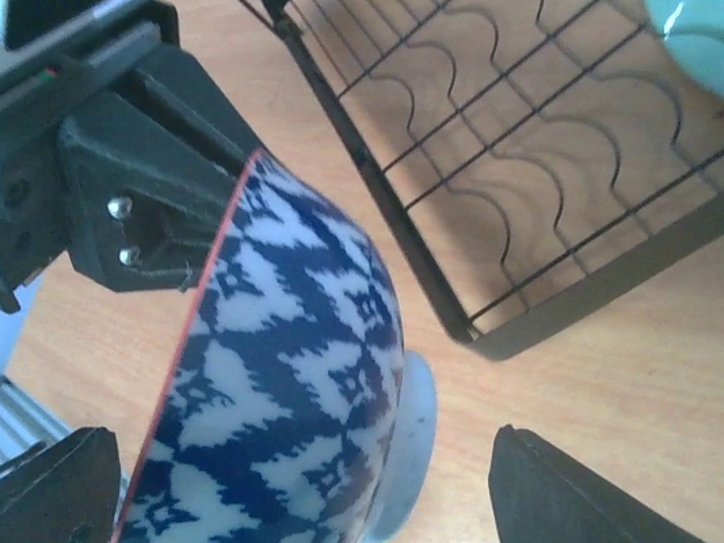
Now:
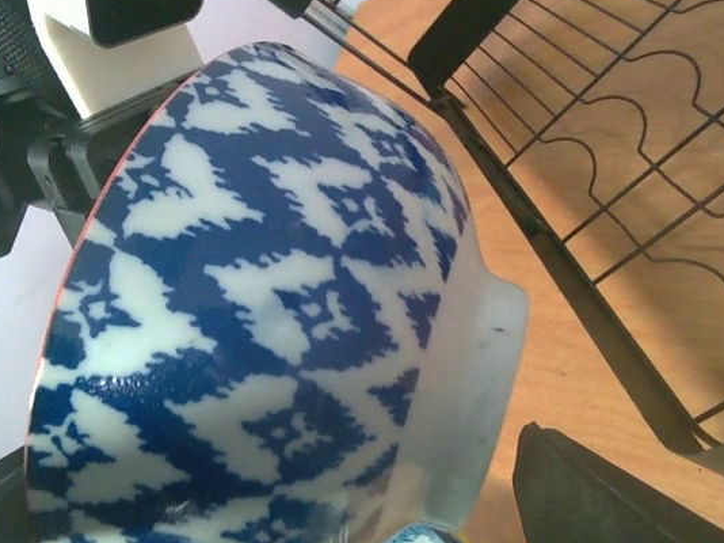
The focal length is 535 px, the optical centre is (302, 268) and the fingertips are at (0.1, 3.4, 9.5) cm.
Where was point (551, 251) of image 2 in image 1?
[374, 179]
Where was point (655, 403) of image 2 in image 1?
[444, 306]
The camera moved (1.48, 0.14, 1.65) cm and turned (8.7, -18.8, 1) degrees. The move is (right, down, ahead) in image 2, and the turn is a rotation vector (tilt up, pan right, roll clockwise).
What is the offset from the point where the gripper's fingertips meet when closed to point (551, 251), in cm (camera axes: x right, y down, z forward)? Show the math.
Same point in image 1: (374, 179)
Lens distortion: small, but the point shifts too little to triangulate reliably
Depth ≈ 30.5 cm
Right of the camera = (x − centre x) × depth ÷ focal length = (551 − 302) × 30.5 ÷ 535 = 14.2 cm
Down from the camera = (y − centre y) × depth ÷ focal length = (251 − 268) × 30.5 ÷ 535 = -1.0 cm
From the fingertips = (right, down, depth) − fingertips = (14.2, -1.0, 30.5) − (0.1, 3.4, 9.5) = (14.1, -4.4, 21.0) cm
Between the fingers? no
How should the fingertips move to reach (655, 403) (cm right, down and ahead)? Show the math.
Same point in image 1: (444, 306)
Lens distortion: small, but the point shifts too little to triangulate reliably
Depth ≈ 23.9 cm
Right of the camera ≈ 16.0 cm
Down from the camera ≈ 6.1 cm
From the fingertips = (right, down, depth) − fingertips = (16.0, 6.1, 23.9) − (0.1, 3.4, 9.5) = (15.9, 2.7, 14.4) cm
Between the fingers? no
